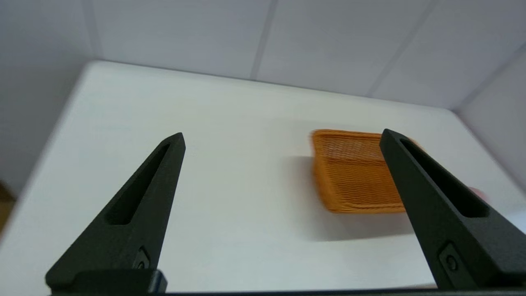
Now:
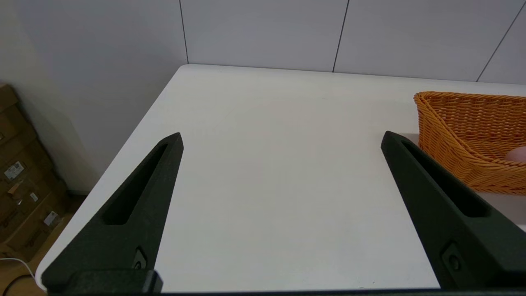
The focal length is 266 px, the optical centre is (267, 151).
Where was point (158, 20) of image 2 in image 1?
[55, 9]
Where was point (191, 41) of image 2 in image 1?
[100, 37]
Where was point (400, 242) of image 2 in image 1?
[280, 266]
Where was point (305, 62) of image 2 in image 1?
[226, 70]
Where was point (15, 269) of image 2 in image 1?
out of view
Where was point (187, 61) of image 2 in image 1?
[95, 56]
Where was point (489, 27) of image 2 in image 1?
[381, 60]
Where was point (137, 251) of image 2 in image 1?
on the gripper
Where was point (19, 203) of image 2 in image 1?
out of view
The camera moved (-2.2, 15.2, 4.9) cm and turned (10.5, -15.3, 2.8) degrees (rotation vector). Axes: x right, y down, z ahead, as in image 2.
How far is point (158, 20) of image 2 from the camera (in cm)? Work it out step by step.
Match in image 1: (55, 9)
Lens distortion: small
Corrected for the turn = (55, 9) rotated by (-10.5, 15.3, -2.8) degrees = (158, 89)
Disparity in y = 89 - 20 = 69 px
Pixels from centre = 89 - 151 = -62 px
Depth = (focal length * move down - pixels from centre * move ahead) / disparity = (266 * 15.2 - (-62) * 4.9) / 69 = (4043.2 - (-303.8)) / 69 = 4347 / 69 = 63.0 cm
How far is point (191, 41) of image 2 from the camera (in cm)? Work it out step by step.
Match in image 1: (100, 37)
Lens distortion: small
Corrected for the turn = (100, 37) rotated by (-10.5, 15.3, -2.8) degrees = (189, 106)
Disparity in y = 106 - 41 = 65 px
Pixels from centre = 106 - 151 = -45 px
Depth = (focal length * move down - pixels from centre * move ahead) / disparity = (266 * 15.2 - (-45) * 4.9) / 65 = (4043.2 - (-220.5)) / 65 = 4263.7 / 65 = 65.6 cm
